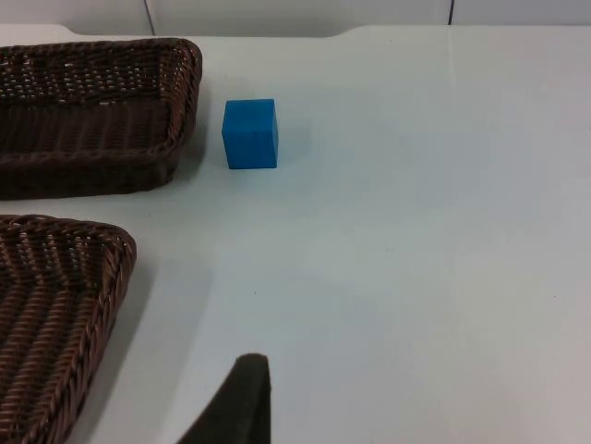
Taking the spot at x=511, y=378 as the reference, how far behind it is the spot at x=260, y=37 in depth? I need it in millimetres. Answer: 325 mm
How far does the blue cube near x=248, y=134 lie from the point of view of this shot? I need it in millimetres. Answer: 537 mm
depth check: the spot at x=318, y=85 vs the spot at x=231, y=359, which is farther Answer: the spot at x=318, y=85
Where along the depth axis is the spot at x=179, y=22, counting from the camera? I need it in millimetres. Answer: 768 mm
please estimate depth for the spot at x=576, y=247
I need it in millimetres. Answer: 483 mm
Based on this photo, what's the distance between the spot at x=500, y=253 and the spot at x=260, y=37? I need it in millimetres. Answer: 432 mm
